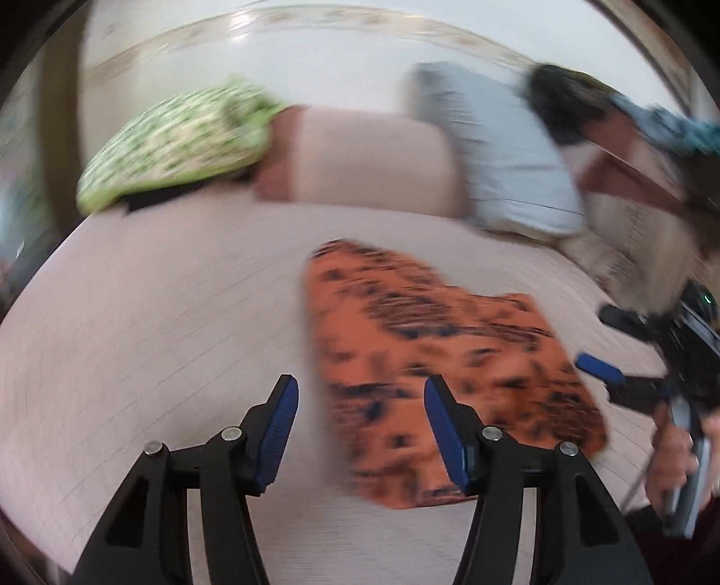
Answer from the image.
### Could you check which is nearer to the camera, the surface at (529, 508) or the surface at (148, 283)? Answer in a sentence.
The surface at (529, 508) is in front.

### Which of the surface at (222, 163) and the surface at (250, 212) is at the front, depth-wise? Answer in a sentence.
The closer one is the surface at (222, 163).

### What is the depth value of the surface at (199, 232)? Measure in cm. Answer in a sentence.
The depth is 45.1 cm.

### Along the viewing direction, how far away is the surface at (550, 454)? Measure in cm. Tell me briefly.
6.3 cm from the camera.

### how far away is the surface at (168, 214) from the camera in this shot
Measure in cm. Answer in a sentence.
It's about 48.6 cm away.

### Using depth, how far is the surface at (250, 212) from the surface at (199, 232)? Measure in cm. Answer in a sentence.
That's roughly 12.4 cm.

